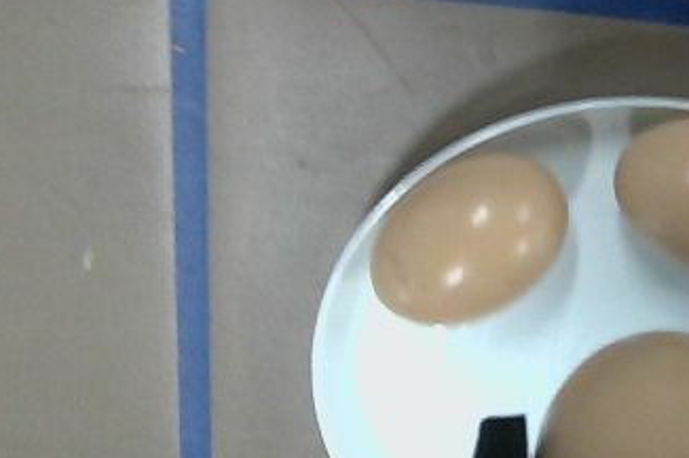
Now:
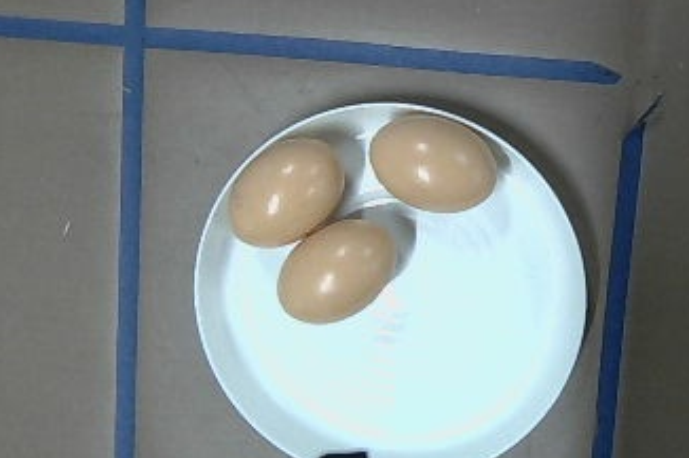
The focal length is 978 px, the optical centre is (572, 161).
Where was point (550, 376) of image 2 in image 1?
out of view
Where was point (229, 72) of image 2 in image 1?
[354, 24]
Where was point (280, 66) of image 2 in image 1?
[442, 15]
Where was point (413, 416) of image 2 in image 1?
out of view
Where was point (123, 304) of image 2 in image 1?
[190, 371]
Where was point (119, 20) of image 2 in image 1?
out of view
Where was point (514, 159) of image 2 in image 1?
out of view
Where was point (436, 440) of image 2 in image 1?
out of view
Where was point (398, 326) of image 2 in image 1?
hidden
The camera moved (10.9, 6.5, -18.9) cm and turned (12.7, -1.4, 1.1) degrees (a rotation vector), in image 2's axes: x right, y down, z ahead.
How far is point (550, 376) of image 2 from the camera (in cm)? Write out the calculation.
Same point in image 1: out of view, so can't triangulate
Depth ≈ 46.8 cm
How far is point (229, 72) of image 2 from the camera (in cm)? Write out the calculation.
Same point in image 1: (354, 24)
Lens distortion: small
Without the rotation = (354, 24) rotated by (-12.7, 1.4, -1.1) degrees = (380, 246)
Disparity in y = 246 - 72 = 174 px
Pixels from centre = 246 - 161 = 85 px
Depth = (focal length × move down - pixels from centre × move ahead) / disparity = (978 × 6.5 - 85 × (-18.9)) / 174 = (6357 - (-1606.5)) / 174 = 7963.5 / 174 = 45.8 cm
